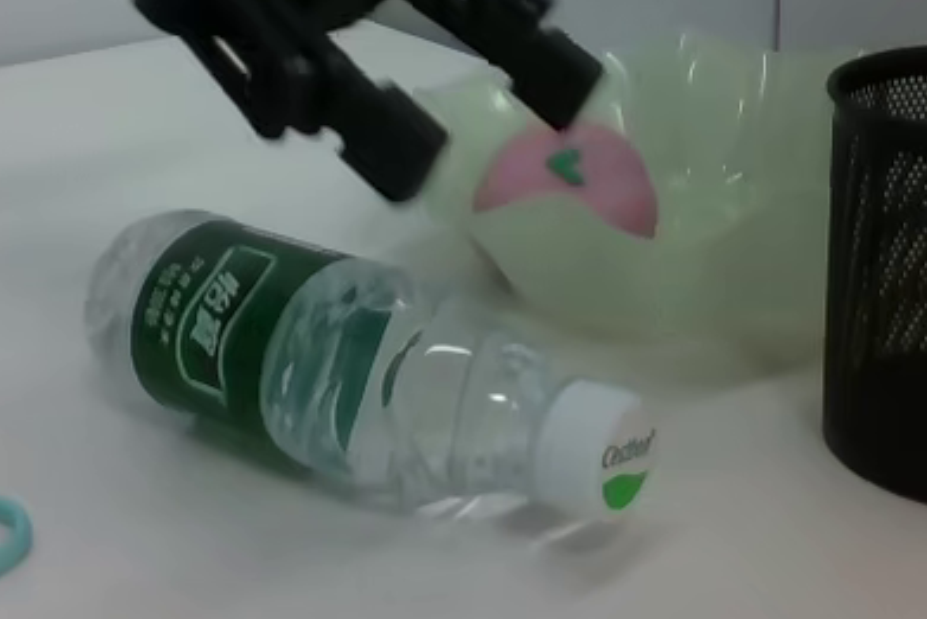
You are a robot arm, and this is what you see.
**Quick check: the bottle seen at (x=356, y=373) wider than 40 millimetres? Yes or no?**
Yes

